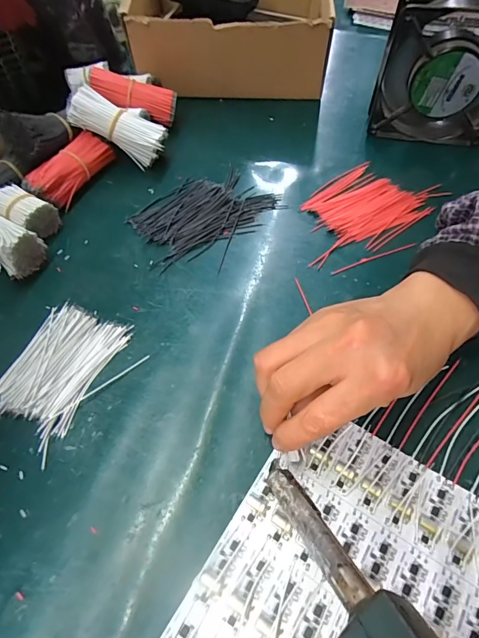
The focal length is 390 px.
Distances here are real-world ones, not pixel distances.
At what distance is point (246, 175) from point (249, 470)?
28.3cm

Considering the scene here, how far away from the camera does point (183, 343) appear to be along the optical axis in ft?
0.97

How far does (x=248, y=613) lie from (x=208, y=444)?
93 mm

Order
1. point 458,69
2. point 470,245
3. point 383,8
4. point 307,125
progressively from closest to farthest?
point 470,245 < point 458,69 < point 307,125 < point 383,8

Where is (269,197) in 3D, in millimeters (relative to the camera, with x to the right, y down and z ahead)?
(29, -118, 376)

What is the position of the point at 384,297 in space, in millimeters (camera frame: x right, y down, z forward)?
(92, -14, 246)

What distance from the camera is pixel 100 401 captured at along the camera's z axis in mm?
272

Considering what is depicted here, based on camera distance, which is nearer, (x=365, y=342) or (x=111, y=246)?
(x=365, y=342)

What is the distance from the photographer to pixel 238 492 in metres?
0.24

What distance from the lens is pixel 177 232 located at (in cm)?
35.2

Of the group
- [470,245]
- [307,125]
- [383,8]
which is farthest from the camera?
[383,8]

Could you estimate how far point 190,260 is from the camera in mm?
340

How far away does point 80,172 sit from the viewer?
0.38m

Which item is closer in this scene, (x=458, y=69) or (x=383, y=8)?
(x=458, y=69)

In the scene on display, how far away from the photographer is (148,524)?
0.23 meters

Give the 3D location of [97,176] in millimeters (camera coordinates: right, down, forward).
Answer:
(-144, -146, 396)

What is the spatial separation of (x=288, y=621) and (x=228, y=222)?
0.29m

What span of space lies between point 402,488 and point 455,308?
0.378 ft

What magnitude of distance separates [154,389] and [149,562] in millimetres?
105

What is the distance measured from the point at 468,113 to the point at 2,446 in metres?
0.51

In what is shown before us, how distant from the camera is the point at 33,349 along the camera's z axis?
11.43 inches

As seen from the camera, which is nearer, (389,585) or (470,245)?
(389,585)

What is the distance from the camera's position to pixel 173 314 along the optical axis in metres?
0.31
